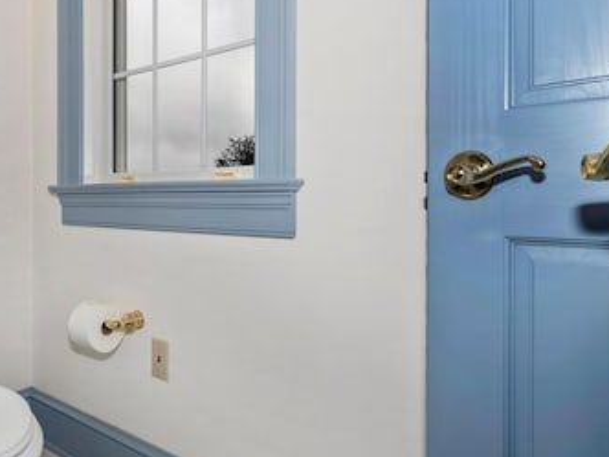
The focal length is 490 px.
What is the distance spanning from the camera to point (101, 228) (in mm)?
1547

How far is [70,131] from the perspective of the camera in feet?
5.26

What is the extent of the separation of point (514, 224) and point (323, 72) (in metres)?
0.56

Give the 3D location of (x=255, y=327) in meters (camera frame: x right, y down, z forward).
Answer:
(-0.13, 0.25, 1.23)

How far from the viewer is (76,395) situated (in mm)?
1631

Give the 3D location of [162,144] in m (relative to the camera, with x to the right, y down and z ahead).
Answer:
(-0.49, -0.28, 1.59)

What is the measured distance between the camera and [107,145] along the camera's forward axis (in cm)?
168

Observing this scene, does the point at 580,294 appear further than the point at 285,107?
No

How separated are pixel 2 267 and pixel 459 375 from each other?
1.59 metres

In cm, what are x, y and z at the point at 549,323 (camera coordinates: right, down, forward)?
(33, 13, 75)

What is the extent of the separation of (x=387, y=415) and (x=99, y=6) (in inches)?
62.8

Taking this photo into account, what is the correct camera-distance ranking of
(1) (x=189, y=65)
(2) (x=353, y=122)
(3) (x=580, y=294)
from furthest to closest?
(1) (x=189, y=65)
(2) (x=353, y=122)
(3) (x=580, y=294)

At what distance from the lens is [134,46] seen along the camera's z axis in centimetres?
167

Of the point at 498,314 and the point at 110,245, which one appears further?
the point at 110,245

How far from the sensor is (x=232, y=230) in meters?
1.26

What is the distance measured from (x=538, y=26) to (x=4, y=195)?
1.69 meters

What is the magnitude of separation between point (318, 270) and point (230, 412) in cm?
47

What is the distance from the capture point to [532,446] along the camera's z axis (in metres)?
0.76

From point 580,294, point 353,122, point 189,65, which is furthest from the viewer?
point 189,65

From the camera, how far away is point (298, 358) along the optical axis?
116cm

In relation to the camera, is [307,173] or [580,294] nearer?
[580,294]

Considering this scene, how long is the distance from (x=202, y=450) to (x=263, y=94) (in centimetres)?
97

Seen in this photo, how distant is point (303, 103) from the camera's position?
3.78 feet
